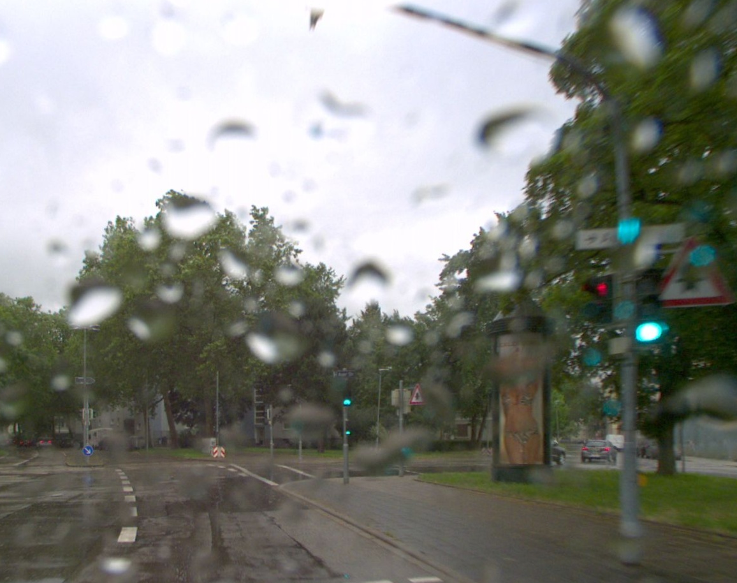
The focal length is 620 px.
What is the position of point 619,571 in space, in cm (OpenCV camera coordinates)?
(259, 292, 685)

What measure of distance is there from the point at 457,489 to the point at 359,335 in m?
54.5

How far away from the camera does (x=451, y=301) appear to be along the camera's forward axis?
52489 mm

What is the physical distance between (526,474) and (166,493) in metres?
9.42

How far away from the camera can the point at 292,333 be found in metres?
48.4

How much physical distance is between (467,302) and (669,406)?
32.1 metres

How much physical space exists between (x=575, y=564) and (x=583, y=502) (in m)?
5.58

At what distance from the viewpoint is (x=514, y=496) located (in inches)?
544

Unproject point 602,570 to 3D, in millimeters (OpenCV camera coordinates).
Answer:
(2420, 2919, 6838)

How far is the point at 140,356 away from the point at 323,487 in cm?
3172

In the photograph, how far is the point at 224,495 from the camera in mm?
39840

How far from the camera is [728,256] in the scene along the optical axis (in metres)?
13.5

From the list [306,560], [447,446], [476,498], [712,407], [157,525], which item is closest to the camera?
[306,560]

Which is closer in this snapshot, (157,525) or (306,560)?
(306,560)

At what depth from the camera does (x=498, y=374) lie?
1783 cm

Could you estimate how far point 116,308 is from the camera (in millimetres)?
44514

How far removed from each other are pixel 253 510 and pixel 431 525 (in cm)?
369

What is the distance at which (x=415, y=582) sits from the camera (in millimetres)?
6168

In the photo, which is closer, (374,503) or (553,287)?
(374,503)

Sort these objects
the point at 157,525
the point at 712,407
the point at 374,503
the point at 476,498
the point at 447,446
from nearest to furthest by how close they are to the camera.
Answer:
1. the point at 157,525
2. the point at 374,503
3. the point at 476,498
4. the point at 712,407
5. the point at 447,446

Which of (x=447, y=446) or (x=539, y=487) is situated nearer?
(x=539, y=487)

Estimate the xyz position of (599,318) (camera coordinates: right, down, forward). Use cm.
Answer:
(248, 38, 788)

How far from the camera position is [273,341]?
168 ft
